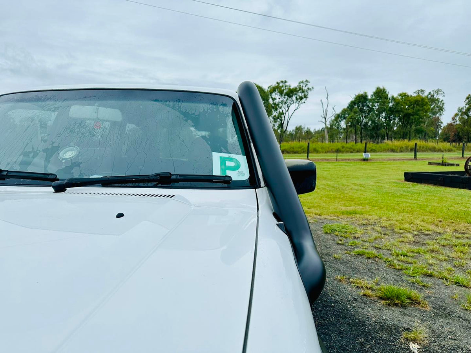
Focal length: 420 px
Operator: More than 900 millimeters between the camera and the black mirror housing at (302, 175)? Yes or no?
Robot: Yes
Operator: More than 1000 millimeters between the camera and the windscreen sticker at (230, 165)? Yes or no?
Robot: Yes
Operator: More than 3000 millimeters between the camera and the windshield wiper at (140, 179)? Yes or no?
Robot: No
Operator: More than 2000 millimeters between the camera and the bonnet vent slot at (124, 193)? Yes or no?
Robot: No
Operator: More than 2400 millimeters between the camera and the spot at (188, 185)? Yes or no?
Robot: No
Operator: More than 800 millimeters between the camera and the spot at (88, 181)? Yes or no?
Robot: Yes
